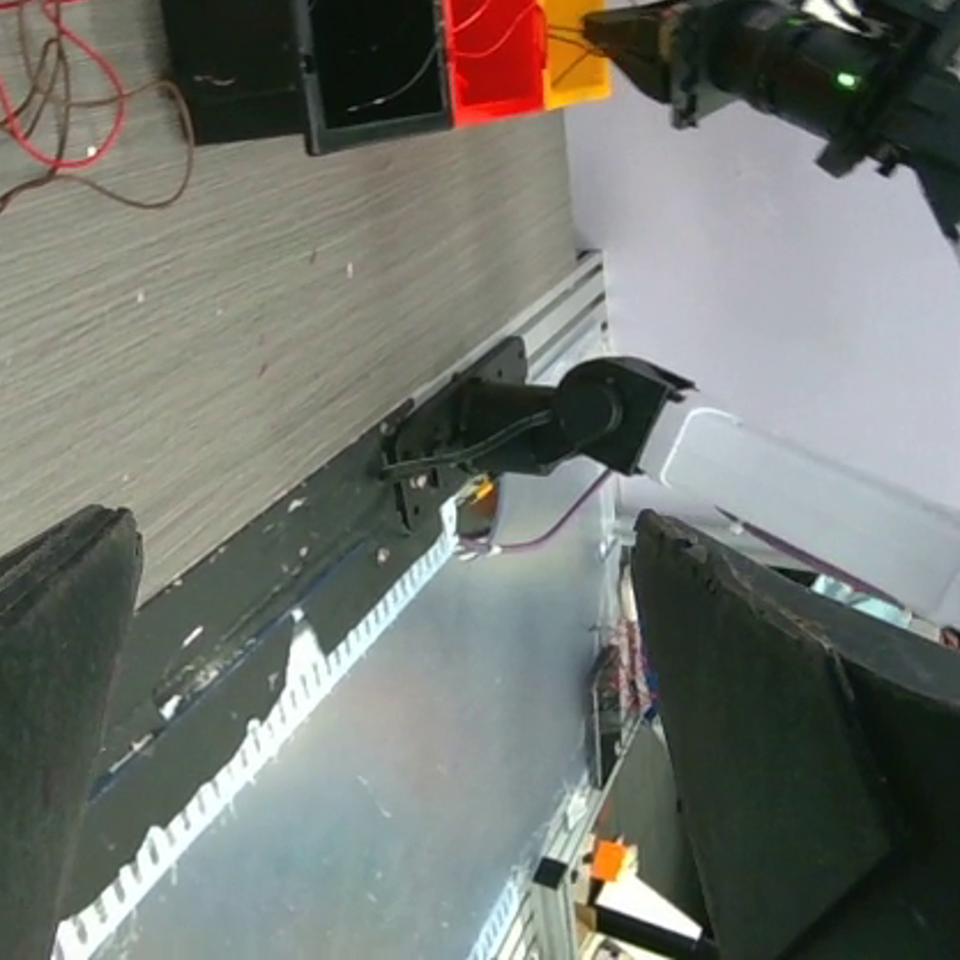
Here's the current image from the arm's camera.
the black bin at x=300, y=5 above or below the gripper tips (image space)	Above
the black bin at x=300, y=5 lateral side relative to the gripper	Left
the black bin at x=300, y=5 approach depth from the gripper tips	26 cm
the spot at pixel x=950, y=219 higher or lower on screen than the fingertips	Higher
